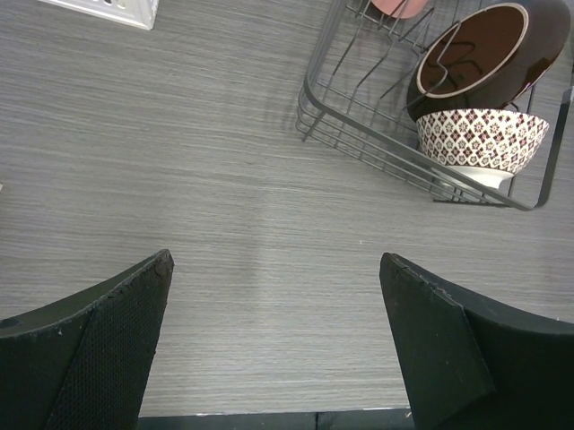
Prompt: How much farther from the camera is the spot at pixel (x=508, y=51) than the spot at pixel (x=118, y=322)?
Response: About 8.5 in

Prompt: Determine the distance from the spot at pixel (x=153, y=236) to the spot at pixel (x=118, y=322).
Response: About 9.9 in

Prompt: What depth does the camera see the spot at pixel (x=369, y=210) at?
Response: About 15.5 in

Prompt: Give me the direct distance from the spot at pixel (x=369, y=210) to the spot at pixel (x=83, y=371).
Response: About 13.6 in

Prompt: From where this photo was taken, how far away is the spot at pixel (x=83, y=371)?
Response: About 3.2 in

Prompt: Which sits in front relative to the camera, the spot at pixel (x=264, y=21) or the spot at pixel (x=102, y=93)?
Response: The spot at pixel (x=102, y=93)

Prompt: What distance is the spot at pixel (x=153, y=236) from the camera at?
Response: About 13.2 in

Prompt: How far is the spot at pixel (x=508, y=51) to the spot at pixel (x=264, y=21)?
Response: About 9.9 in

